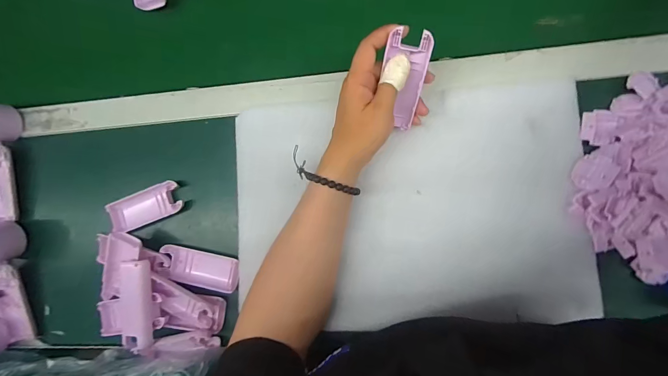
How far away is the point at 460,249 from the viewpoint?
1.255 feet

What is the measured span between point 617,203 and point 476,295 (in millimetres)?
169

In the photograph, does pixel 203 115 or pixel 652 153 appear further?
pixel 203 115

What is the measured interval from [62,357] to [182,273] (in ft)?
0.665

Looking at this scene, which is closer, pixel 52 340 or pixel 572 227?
pixel 572 227

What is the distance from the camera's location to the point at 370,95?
328 millimetres

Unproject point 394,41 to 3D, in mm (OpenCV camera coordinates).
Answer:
(59, -142, 321)

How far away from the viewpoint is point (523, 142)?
36.4cm

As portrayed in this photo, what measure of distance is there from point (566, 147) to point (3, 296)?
75.1 centimetres

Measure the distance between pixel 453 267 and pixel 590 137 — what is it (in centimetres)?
20.6

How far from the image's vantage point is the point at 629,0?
50.1 cm

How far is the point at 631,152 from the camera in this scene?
0.340 meters

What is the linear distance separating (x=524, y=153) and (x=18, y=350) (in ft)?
2.309

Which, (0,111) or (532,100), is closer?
(532,100)

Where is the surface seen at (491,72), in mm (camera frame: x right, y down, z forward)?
(182, -134, 384)

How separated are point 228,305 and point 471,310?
0.298 m

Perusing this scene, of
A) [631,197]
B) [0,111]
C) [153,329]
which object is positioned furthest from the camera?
[0,111]

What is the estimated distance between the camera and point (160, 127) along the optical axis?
45.8cm

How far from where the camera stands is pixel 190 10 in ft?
1.490

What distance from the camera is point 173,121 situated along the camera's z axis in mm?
446

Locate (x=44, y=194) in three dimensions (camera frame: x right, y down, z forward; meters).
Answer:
(-0.417, 0.009, 0.477)

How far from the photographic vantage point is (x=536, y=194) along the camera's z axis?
35.9cm

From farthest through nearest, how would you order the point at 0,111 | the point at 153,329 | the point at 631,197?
the point at 0,111, the point at 153,329, the point at 631,197
